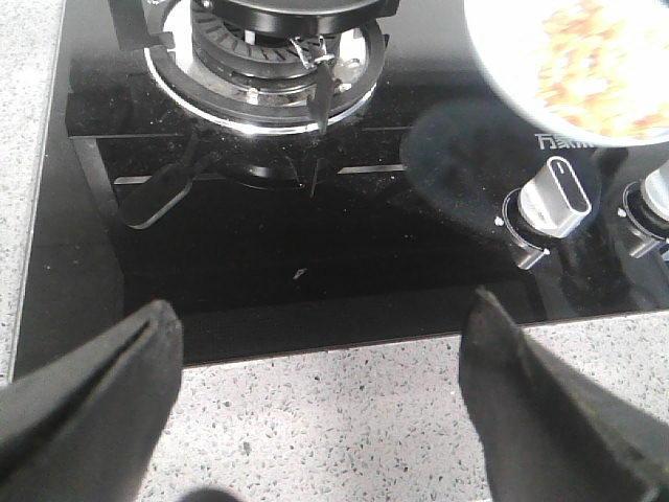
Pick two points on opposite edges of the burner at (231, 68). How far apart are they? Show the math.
Real span ≈ 16.4 cm
Opposite edges: (146, 58), (376, 85)
Span in the image = √((376 - 146)² + (85 - 58)²) = 232 px
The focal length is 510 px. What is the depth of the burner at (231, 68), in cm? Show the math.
Depth = focal length · real span / span in the image = 510 · 16.4 / 232 = 36.1 cm
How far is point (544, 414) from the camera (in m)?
0.080
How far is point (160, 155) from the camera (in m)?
0.331
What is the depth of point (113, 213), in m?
0.303
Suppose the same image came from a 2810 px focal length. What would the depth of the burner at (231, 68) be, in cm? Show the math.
Depth = focal length · real span / span in the image = 2810 · 16.4 / 232 = 198.6 cm
